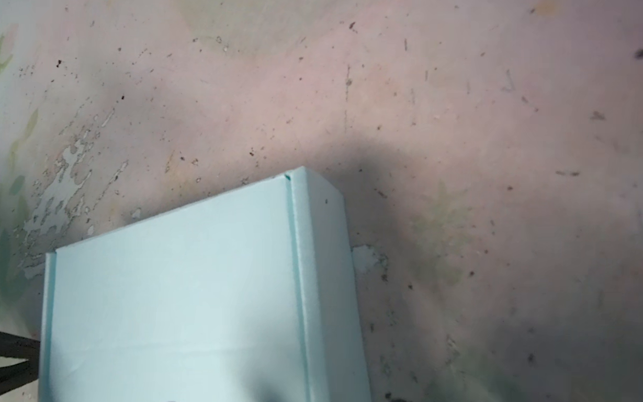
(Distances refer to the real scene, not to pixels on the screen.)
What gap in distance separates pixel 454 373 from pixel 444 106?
9.2cm

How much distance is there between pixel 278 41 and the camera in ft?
0.625

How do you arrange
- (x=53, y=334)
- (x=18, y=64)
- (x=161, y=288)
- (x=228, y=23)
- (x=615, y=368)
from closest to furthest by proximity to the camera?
(x=615, y=368), (x=161, y=288), (x=53, y=334), (x=228, y=23), (x=18, y=64)

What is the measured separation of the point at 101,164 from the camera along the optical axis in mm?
238

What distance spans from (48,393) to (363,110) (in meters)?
0.192

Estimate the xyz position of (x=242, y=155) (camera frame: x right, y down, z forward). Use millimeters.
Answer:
(-42, -22, 184)

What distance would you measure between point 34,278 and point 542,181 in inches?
12.77

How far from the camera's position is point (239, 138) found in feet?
0.615

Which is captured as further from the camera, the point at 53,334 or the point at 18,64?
the point at 18,64

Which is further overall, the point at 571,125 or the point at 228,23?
the point at 228,23

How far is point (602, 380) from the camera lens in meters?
0.111

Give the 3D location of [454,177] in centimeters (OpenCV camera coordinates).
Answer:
(4.8, -0.8, 14.0)

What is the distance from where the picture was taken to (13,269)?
26.3cm

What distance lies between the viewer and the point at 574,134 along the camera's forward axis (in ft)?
0.419

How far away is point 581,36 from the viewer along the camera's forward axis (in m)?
0.134

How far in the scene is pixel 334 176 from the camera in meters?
0.160

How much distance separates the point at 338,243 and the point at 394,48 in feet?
0.275

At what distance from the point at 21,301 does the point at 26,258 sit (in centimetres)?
3.2

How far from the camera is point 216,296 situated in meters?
0.121

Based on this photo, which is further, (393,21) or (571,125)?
(393,21)

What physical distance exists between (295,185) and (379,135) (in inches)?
2.13

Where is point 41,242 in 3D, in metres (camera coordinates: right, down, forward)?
(-0.222, 0.031, 0.253)

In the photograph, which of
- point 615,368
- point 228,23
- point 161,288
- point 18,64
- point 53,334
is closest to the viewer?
point 615,368
